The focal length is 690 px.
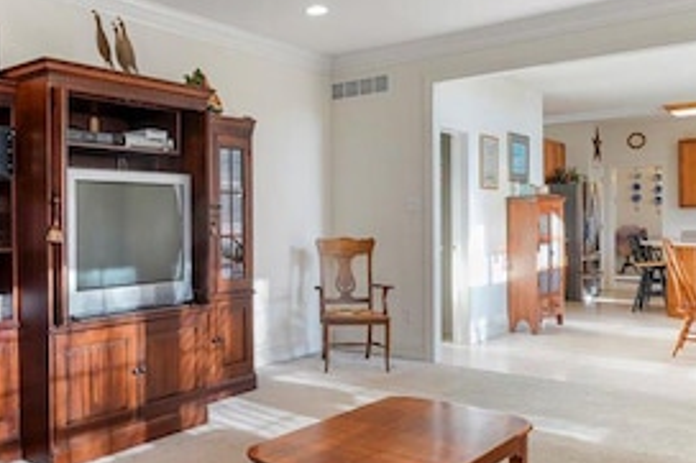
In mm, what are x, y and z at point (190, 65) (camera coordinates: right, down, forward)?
(-1165, -1210, 4840)

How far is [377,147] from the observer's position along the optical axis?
6.07 m

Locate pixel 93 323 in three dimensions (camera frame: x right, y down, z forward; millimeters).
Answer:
(-1303, 467, 3326)

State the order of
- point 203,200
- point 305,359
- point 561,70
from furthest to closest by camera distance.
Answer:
point 561,70 > point 305,359 > point 203,200

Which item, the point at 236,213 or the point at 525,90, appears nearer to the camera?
the point at 236,213

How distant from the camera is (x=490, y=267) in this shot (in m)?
7.25

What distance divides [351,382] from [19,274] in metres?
2.59

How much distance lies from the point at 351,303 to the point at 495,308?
2044 mm

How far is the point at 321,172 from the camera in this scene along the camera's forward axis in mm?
6201

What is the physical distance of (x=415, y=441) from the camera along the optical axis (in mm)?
2594

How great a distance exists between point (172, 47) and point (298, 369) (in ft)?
8.57

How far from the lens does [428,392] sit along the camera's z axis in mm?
4836

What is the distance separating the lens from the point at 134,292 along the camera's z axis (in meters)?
3.69

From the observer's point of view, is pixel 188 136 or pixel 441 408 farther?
pixel 188 136

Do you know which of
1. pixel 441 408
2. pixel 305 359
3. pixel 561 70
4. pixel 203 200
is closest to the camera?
pixel 441 408

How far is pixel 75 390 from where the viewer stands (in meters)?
3.21

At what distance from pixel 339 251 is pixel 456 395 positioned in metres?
1.59

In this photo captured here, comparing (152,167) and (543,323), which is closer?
(152,167)

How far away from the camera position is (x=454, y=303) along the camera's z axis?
6.77 meters

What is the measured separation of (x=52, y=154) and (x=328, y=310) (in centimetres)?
303

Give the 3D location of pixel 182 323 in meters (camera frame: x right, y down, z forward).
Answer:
(-0.98, 0.53, 3.89)

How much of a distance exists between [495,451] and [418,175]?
3.54 m

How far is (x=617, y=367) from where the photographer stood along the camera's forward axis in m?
5.87
